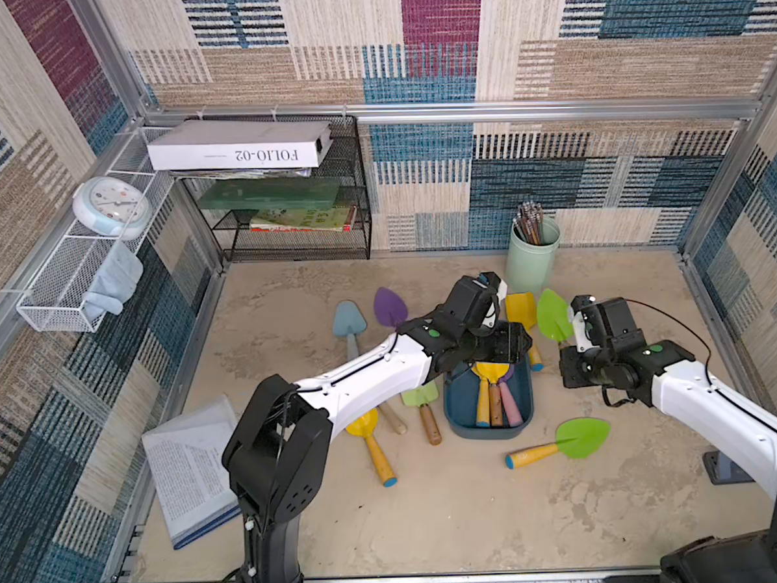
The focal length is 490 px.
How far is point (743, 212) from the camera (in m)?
1.06
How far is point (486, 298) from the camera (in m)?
0.70
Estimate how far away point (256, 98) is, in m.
0.94
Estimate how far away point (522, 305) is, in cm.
111.0
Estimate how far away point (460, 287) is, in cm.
69.1
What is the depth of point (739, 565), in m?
0.56
